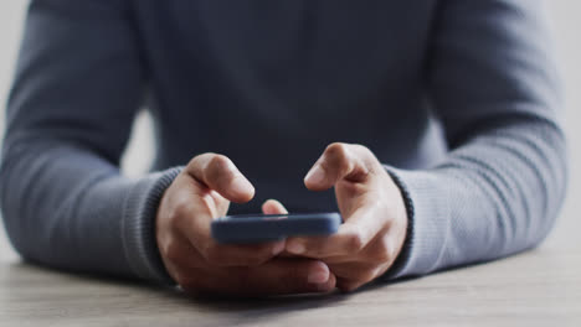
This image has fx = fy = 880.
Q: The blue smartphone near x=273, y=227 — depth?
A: 20 inches
